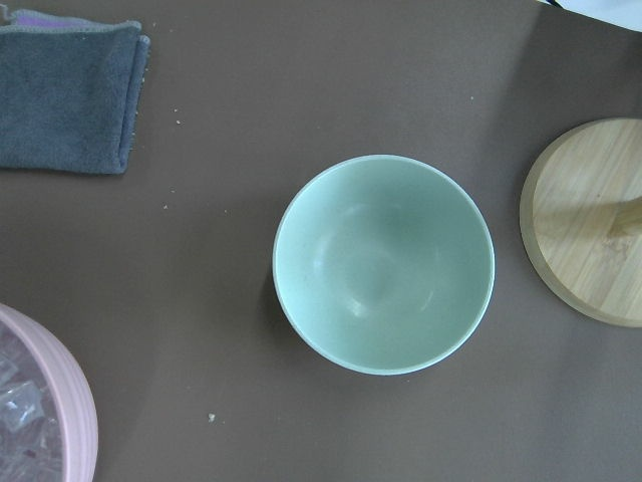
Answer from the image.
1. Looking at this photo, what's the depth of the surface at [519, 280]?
33.2 centimetres
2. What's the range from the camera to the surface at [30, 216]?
35.6 centimetres
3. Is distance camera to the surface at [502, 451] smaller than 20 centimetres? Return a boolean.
false
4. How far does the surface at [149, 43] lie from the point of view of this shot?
37.4 centimetres
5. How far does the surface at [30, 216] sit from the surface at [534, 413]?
39.6 centimetres
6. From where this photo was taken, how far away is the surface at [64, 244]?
35.1 centimetres
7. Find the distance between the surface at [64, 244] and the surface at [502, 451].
34.9 centimetres
